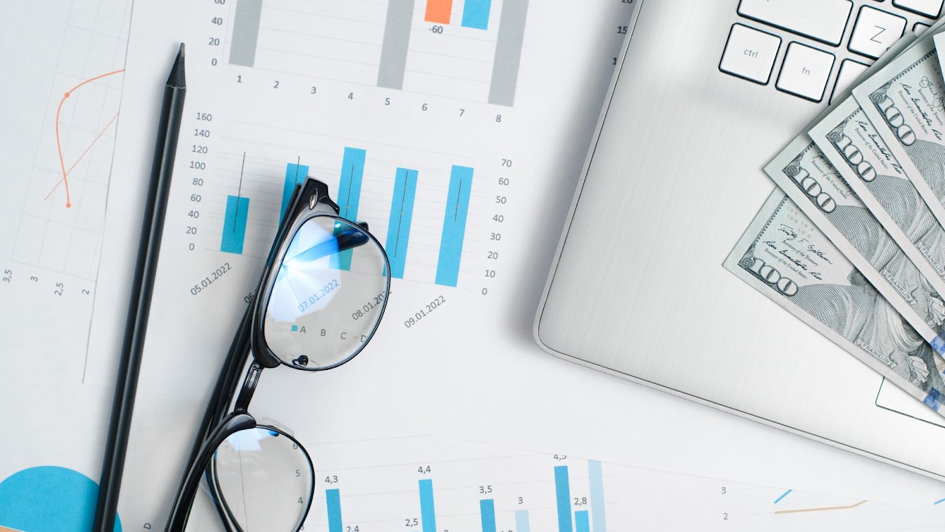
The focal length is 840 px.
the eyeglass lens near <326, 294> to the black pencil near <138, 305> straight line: 70 millimeters
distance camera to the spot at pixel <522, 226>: 292 millimeters
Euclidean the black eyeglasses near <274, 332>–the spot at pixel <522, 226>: 92 millimeters
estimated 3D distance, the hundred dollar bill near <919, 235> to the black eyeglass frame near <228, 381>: 234 millimeters
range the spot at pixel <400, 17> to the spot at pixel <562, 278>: 108 millimeters
